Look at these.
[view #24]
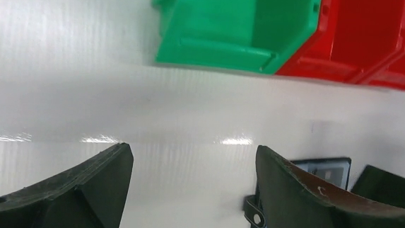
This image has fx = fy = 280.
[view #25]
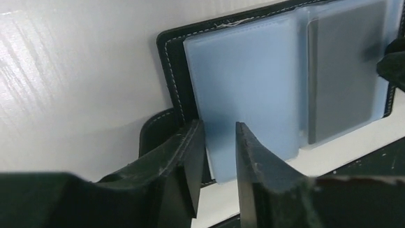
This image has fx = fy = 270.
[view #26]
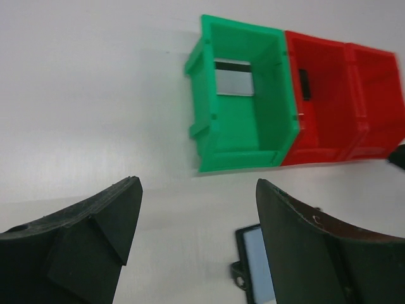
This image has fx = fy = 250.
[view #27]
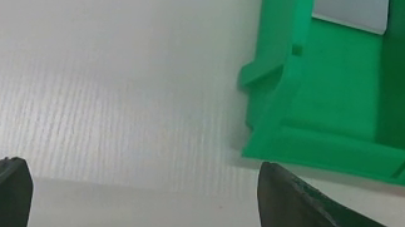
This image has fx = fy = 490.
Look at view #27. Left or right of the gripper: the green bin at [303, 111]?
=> Right.
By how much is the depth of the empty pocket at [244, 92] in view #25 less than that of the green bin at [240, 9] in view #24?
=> 136mm.
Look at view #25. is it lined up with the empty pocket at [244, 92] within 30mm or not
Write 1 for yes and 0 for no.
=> 1
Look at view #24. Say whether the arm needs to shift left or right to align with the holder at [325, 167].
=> Right.
